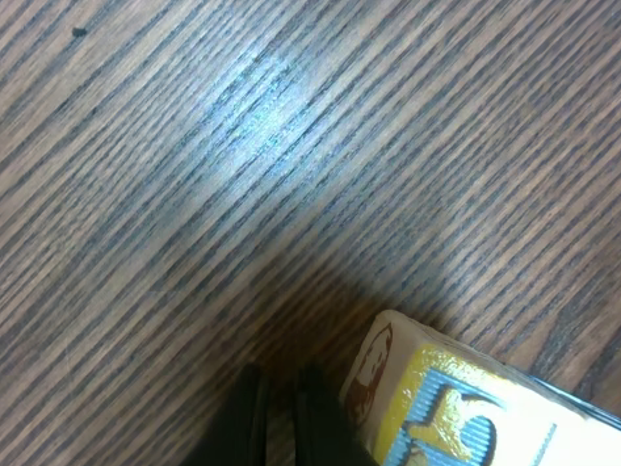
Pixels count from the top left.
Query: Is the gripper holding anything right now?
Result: no, nothing
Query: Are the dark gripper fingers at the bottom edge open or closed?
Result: slightly open
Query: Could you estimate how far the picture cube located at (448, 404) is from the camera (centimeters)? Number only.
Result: 7.4
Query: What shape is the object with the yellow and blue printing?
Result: a block with rounded corners
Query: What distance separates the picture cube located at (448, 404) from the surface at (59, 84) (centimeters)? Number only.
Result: 10.6
